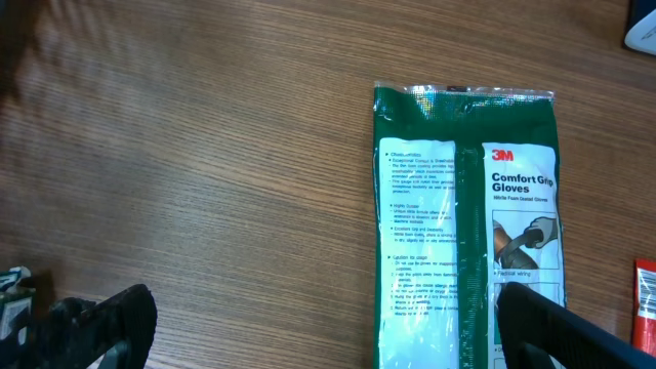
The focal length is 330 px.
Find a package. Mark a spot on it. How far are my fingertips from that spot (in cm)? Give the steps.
Where the fingertips would meet: pixel (326, 303), depth ≈ 9.5 cm
Package: pixel (465, 138), depth ≈ 23.5 cm
Ahead = object depth - fingertip depth = 23.5 - 9.5 = 14.0 cm
Right of the fingertips ≈ 9.8 cm
Down from the fingertips ≈ -6.7 cm
Total distance = √(ahead² + right² + down²) = √(14.0² + 9.8² + (-6.7)²) = 18.4 cm
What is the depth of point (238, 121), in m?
0.239
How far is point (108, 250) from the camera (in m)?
0.223
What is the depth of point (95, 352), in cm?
6.4
